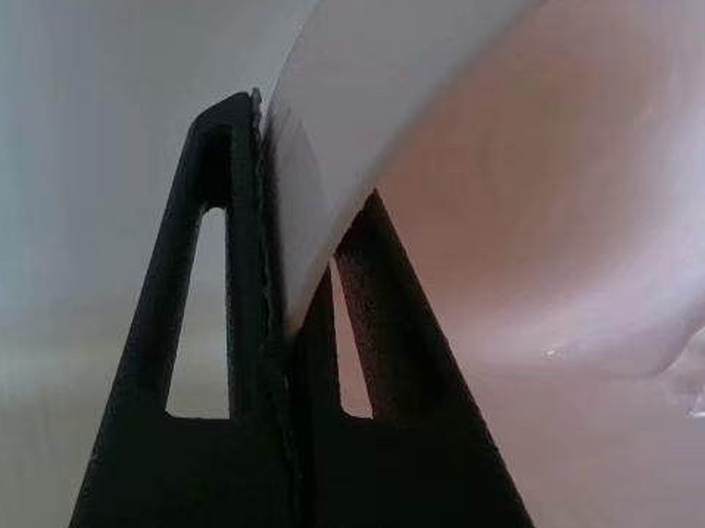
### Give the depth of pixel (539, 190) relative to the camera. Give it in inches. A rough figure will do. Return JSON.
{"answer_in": 7}

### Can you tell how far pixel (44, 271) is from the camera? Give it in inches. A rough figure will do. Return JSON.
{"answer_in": 17}

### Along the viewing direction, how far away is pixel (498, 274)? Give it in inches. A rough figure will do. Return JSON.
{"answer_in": 7}

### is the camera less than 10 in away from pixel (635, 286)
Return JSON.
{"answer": true}

